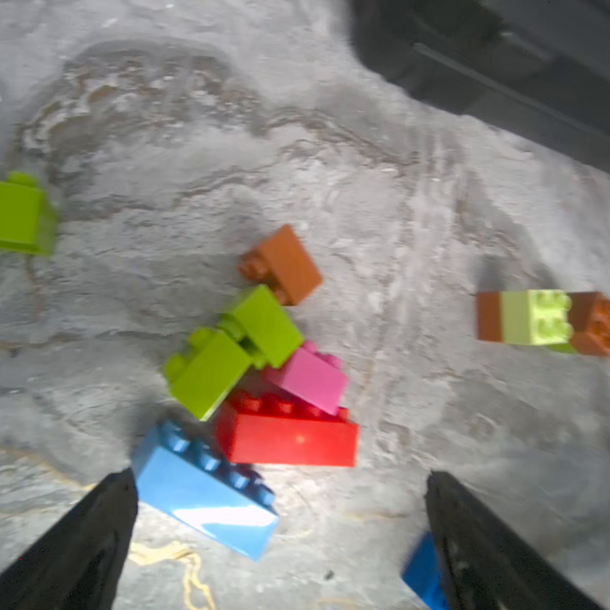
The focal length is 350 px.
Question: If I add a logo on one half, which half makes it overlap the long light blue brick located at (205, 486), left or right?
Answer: Left.

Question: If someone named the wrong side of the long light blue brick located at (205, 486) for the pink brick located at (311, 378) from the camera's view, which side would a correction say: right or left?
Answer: Right.

